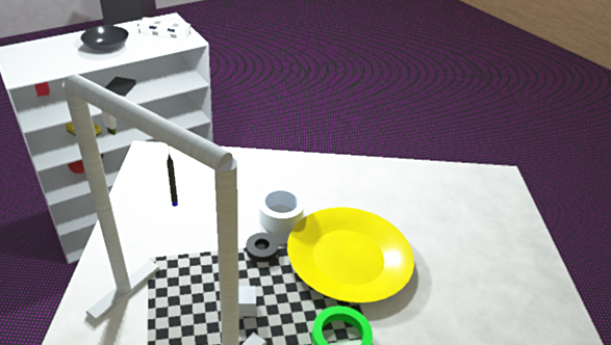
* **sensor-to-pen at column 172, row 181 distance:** 24.9 in
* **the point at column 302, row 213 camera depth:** 43.9 in
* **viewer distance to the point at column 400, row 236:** 43.5 in
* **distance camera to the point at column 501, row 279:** 42.1 in
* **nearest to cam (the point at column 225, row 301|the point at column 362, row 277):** The point at column 225, row 301
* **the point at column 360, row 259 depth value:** 42.0 in
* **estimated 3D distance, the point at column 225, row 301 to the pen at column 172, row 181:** 7.6 in
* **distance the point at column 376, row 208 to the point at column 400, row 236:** 4.5 in
